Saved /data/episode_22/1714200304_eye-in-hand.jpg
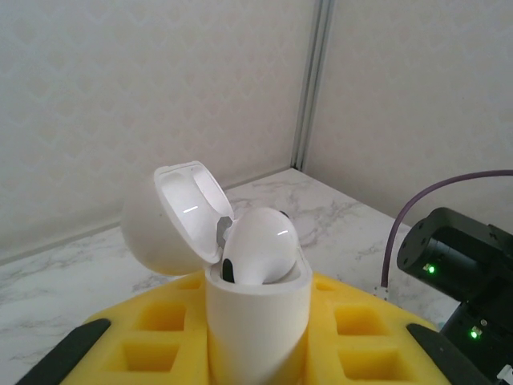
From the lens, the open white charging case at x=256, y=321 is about 5.3cm away.
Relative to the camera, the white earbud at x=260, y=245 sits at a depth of 6.0cm.
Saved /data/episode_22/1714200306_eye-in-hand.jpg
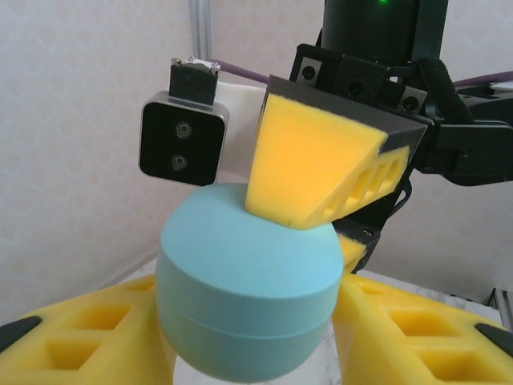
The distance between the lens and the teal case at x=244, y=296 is 5.3cm.
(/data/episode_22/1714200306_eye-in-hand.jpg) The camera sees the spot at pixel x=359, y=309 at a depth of 6.5cm.
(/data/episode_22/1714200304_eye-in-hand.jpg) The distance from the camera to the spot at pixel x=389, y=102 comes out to 73.3cm.
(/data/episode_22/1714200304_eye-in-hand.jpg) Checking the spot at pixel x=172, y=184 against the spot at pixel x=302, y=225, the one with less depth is the spot at pixel x=172, y=184.
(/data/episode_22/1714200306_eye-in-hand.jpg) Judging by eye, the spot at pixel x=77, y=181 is 57.7cm from the camera.
